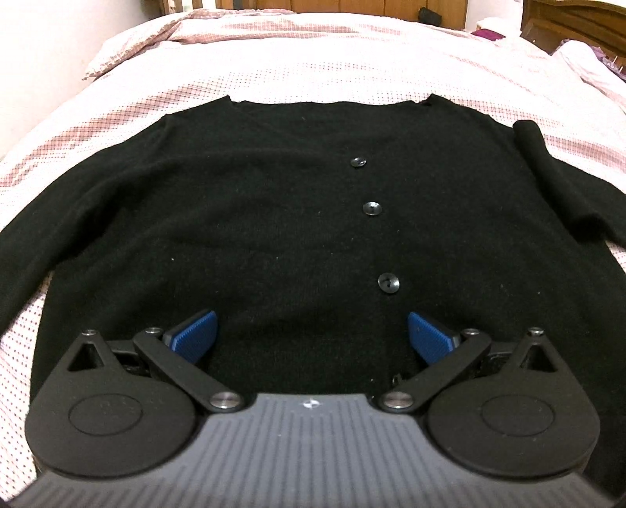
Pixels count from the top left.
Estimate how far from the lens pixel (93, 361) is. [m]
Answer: 0.074 metres
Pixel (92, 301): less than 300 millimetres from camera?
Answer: Yep
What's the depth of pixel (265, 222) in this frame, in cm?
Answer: 17.9 centimetres
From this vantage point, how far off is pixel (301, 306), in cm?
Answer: 13.9 centimetres
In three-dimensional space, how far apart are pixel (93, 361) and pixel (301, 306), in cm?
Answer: 9.6 centimetres
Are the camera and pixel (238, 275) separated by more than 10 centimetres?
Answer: Yep
